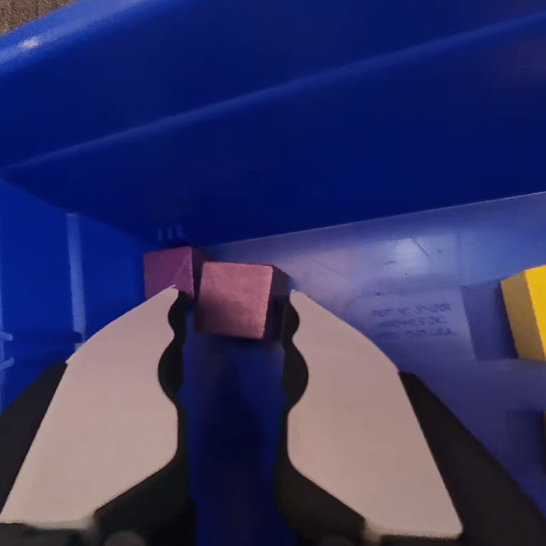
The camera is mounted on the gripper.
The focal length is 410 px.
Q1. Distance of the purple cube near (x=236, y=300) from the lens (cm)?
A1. Approximately 13.4 centimeters.

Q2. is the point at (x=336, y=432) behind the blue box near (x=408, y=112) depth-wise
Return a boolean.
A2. False

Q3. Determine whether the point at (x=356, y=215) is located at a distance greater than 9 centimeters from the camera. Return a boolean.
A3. True

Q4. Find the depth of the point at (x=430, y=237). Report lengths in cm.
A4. 14.7 centimeters from the camera.

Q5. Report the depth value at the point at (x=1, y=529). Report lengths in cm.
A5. Somewhere near 5.3 centimeters.

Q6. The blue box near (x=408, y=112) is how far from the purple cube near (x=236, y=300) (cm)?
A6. About 7.0 centimeters apart.

